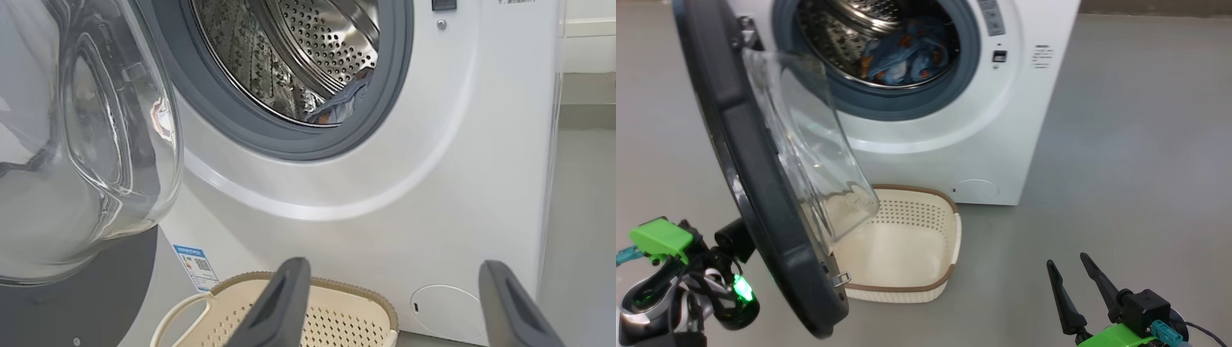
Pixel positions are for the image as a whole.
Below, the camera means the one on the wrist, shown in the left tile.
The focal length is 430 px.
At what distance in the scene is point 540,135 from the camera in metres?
0.348

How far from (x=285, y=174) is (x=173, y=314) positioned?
0.713 ft

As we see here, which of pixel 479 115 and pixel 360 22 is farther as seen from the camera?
pixel 360 22

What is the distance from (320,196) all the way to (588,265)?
0.452 meters

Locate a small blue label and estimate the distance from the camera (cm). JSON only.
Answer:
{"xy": [198, 262], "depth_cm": 71.6}

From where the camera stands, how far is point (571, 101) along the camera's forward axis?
0.976 meters

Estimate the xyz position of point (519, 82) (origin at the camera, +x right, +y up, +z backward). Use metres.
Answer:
(0.174, 0.076, -0.337)

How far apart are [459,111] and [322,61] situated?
43.6 cm

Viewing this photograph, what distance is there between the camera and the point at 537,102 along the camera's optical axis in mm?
337

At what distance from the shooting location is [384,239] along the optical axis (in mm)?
500

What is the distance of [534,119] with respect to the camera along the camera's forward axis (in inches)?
13.57

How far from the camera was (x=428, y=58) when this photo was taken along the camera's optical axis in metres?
0.383

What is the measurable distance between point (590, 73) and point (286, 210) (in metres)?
0.968

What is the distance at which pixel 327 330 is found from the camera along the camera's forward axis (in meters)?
0.579

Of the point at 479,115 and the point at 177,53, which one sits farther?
the point at 177,53

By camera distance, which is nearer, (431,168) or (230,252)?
(431,168)

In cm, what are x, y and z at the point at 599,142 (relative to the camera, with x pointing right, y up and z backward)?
(68.7, 7.8, -92.3)

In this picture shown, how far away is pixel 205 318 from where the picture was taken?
0.571m
